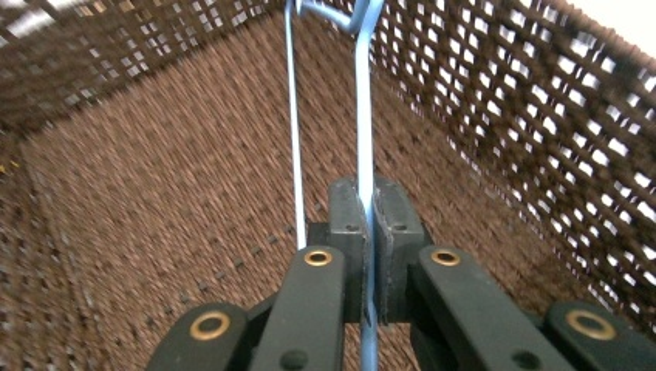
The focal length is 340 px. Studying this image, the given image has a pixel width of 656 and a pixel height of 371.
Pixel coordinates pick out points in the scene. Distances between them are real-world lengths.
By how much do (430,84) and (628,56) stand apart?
11.5 cm

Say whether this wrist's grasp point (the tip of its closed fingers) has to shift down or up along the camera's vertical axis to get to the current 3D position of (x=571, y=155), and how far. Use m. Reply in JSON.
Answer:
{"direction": "up", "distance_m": 0.022}

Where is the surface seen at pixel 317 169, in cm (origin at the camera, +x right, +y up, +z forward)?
(-0.7, 1.2, 23.4)

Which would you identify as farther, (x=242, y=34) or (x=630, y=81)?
(x=242, y=34)

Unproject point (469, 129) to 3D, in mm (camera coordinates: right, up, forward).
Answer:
(91, 37, 217)

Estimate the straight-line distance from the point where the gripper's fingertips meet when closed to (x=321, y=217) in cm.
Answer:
10.9

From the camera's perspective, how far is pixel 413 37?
21.6 cm

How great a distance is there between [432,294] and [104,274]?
8.77 inches

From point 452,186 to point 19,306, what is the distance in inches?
10.03

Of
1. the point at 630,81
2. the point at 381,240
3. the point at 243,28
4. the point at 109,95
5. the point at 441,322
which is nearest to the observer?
the point at 441,322

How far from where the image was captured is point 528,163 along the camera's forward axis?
0.190 m

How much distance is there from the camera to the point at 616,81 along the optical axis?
12.8cm

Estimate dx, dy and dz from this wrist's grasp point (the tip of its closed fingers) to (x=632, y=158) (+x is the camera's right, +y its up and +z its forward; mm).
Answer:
(116, 19, 25)

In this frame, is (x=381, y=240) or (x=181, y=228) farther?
(x=181, y=228)

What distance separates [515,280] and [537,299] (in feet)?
0.048

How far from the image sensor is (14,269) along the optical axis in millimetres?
183

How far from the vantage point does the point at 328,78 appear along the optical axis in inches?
10.48

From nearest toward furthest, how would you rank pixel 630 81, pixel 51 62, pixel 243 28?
pixel 630 81 → pixel 51 62 → pixel 243 28

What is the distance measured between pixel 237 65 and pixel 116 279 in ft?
0.595

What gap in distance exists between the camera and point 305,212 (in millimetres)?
222

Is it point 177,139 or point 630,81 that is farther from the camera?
point 177,139

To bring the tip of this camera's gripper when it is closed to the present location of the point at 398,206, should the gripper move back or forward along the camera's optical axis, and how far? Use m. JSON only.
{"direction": "back", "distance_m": 0.025}

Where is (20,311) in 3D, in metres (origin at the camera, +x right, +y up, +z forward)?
(-0.158, -0.065, 0.172)

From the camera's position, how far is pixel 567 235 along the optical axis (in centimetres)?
19.2

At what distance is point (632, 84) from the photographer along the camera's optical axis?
0.405 ft

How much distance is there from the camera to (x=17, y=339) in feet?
0.529

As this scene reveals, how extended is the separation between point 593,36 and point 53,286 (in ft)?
0.980
